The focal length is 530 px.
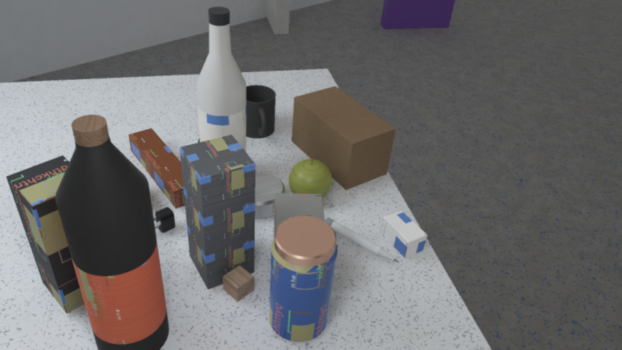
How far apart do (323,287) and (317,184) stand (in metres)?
0.264

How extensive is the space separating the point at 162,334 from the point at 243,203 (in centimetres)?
18.7

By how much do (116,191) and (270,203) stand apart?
0.362m

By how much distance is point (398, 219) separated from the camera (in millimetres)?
825

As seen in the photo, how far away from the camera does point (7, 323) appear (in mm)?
667

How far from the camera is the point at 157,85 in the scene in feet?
3.878

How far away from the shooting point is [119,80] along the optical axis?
3.886ft

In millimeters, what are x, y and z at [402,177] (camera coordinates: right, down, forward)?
(427, 11, 2479)

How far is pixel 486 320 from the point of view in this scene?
1849mm

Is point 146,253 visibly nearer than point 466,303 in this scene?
Yes

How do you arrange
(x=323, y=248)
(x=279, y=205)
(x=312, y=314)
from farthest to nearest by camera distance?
(x=279, y=205) → (x=312, y=314) → (x=323, y=248)

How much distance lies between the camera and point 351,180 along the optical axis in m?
0.924

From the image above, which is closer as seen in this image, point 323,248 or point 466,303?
point 323,248

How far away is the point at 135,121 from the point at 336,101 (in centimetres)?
40.6

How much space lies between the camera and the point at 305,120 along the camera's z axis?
974mm

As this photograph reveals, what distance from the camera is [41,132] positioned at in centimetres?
100.3

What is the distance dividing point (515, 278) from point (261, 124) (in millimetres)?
1411

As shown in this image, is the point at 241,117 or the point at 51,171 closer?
the point at 51,171

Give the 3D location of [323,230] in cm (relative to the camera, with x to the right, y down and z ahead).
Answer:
(1.5, 6.5, 62.1)

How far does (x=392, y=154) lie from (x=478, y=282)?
845 mm

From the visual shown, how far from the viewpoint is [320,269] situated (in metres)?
0.598

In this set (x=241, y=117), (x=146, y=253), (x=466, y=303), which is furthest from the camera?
(x=466, y=303)

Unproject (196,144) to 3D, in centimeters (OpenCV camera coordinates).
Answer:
(-14.4, -3.9, 67.0)
